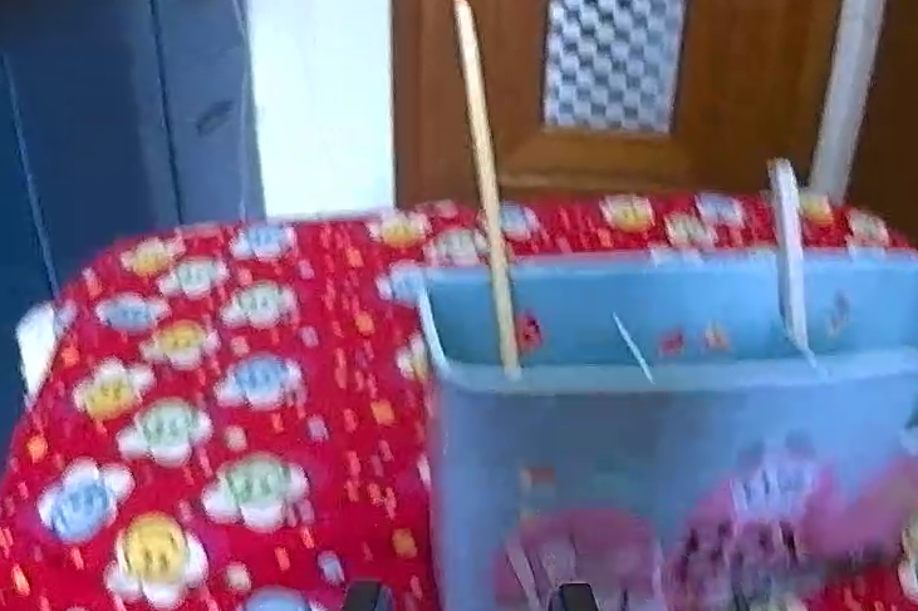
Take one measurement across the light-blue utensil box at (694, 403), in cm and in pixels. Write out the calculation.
Actual size ~ 12.1 cm
Edges: (685, 257), (709, 610)
Size in the image = sqrt((709 - 685)**2 + (610 - 257)**2) = 354 px
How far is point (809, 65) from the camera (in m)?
1.322
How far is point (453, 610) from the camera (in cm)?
25.4
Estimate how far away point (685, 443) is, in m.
0.209
